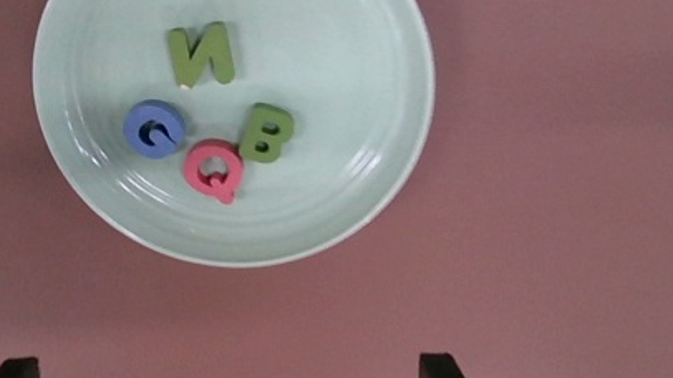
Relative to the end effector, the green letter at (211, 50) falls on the left.
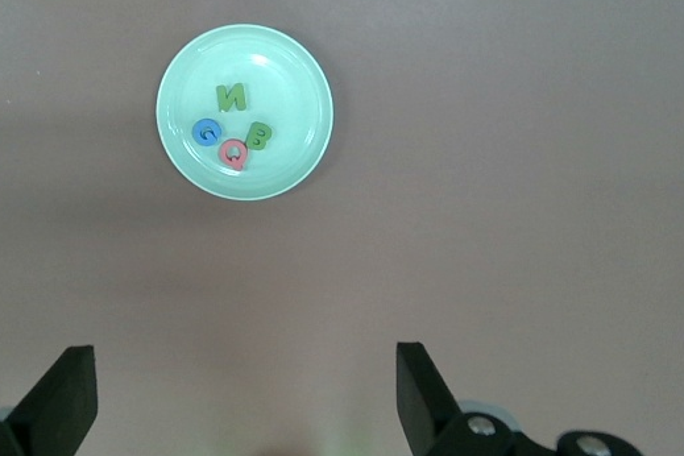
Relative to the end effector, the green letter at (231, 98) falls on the left.
